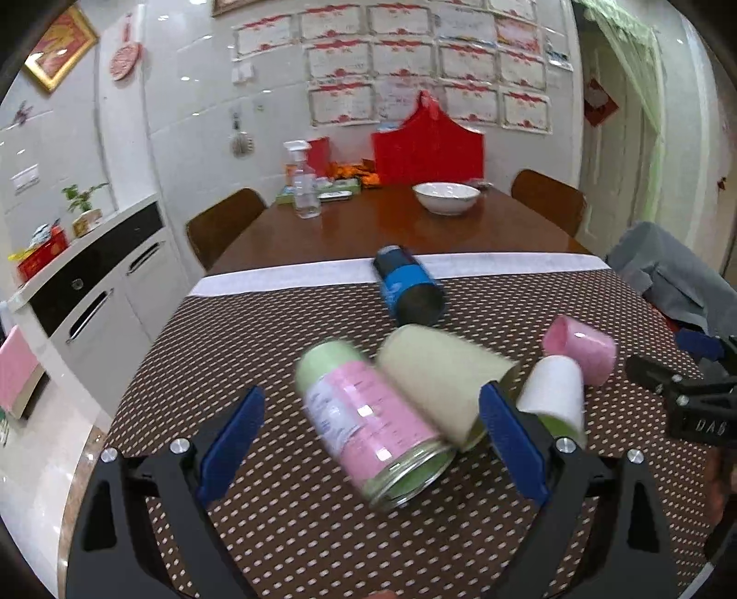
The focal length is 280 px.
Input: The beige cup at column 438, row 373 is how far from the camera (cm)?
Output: Around 20.0 centimetres
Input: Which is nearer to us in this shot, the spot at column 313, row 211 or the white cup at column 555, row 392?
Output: The white cup at column 555, row 392
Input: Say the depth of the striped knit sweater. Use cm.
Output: This image doesn't seem to have a striped knit sweater in it.
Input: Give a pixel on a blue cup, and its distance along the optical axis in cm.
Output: column 408, row 288, 30.8 centimetres
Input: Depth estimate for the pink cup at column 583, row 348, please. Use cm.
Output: Around 21.7 centimetres
